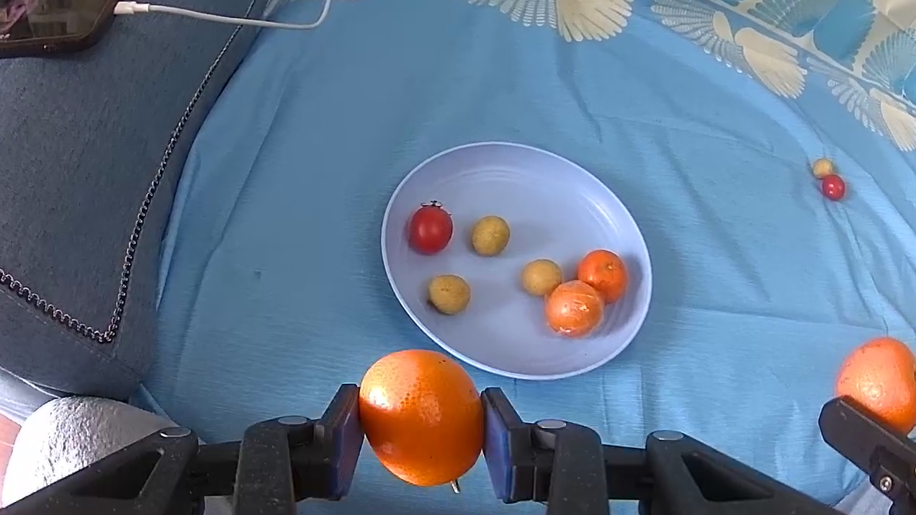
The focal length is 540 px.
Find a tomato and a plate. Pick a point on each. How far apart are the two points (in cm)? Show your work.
Tomato: at (429, 229), depth: about 36.1 cm
Plate: at (554, 190), depth: about 41.0 cm
Offset in the image plane: about 10.4 cm
Depth offset = 41.0 - 36.1 = 4.9 cm
Distance = sqrt(offset in the image plane^2 + depth offset^2) = sqrt(10.4^2 + 4.9^2) = 11.5 cm
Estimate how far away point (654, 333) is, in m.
0.36
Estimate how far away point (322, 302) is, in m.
0.35
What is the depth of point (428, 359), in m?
0.14
